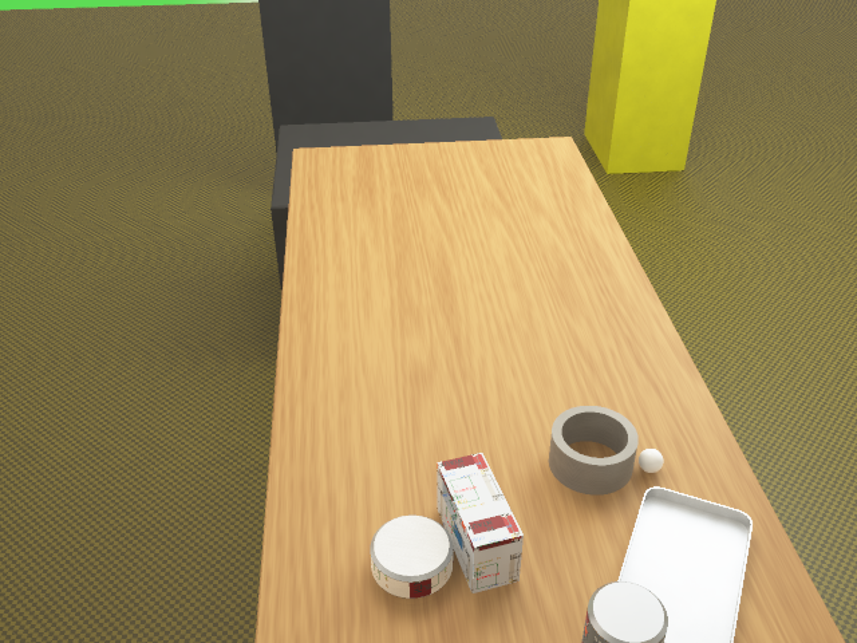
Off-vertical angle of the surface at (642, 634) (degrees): 89
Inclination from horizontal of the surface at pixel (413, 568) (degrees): 1
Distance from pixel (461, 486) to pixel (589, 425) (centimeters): 21.8
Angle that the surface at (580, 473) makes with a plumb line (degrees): 0
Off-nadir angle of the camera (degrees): 54
